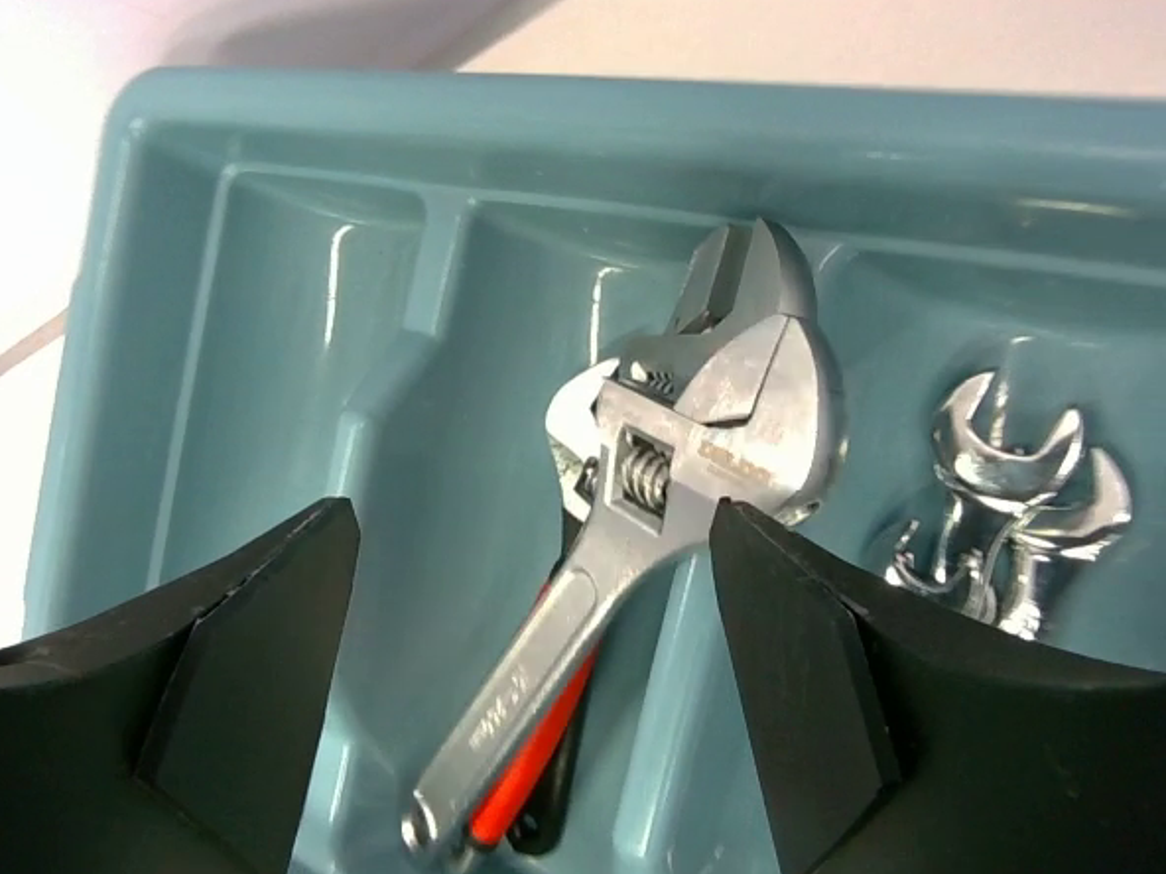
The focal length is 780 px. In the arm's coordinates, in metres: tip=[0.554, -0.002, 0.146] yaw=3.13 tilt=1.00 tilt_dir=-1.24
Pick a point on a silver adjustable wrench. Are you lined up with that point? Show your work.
Silver adjustable wrench: at (696, 473)
Where the gripper would land if lowered straight down: (644, 499)
Gap right in the image ~ 0.016 m
Gap up in the image ~ 0.007 m
Image right, in the arm's axes = (cos(yaw), sin(yaw)) = (cos(3.13), sin(3.13)) = (-1.000, 0.012)
Image up, in the arm's axes = (-sin(yaw), cos(yaw)) = (-0.012, -1.000)
Move = gap right * image right + gap up * image up = 0.016 * (-1.000, 0.012) + 0.007 * (-0.012, -1.000) = (-0.016, -0.007) m
Goal = tip + move = (0.554, -0.002) + (-0.016, -0.007) = (0.538, -0.009) m
Distance to move = sqrt((-0.016)**2 + (-0.007)**2) = 0.017 m
Lined up (within 0.02 m)? 0.017 < 0.02, so yes
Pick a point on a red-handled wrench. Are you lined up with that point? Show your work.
Red-handled wrench: at (528, 762)
Where the gripper would land if lowered straight down: (644, 499)
Gap right in the image ~ -0.054 m
Gap up in the image ~ -0.090 m
Image right, in the arm's axes = (cos(yaw), sin(yaw)) = (cos(3.13), sin(3.13)) = (-1.000, 0.012)
Image up, in the arm's axes = (-sin(yaw), cos(yaw)) = (-0.012, -1.000)
Move = gap right * image right + gap up * image up = -0.054 * (-1.000, 0.012) + (-0.090) * (-0.012, -1.000) = (0.055, 0.089) m
Goal = tip + move = (0.554, -0.002) + (0.055, 0.089) = (0.609, 0.087) m
Distance to move = sqrt(0.055**2 + 0.089**2) = 0.105 m
Lined up (within 0.02 m)? 0.105 >= 0.02, so no
